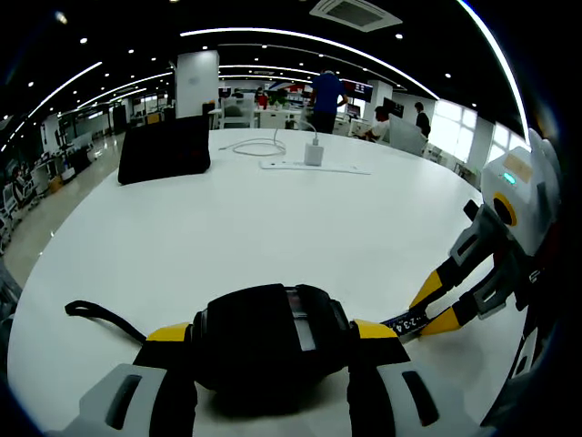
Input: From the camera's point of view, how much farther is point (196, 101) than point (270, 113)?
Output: roughly 1.32 meters
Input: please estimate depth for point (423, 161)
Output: roughly 0.93 meters
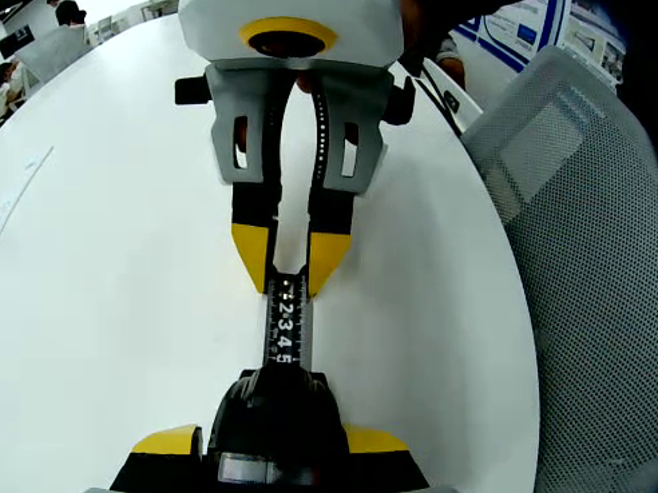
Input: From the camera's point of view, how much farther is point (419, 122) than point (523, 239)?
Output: roughly 0.08 meters
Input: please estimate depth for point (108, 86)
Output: roughly 0.39 meters
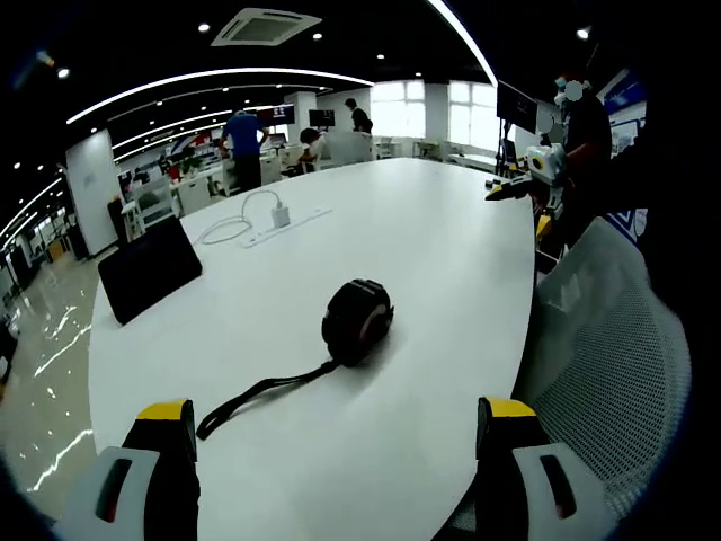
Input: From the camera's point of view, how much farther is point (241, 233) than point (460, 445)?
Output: roughly 0.43 meters
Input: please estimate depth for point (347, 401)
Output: roughly 0.23 meters
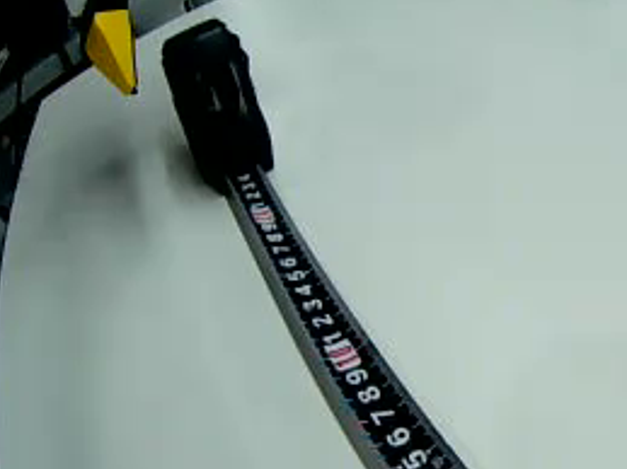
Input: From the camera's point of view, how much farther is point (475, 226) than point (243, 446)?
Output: roughly 0.04 meters
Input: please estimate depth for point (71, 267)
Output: roughly 0.31 meters
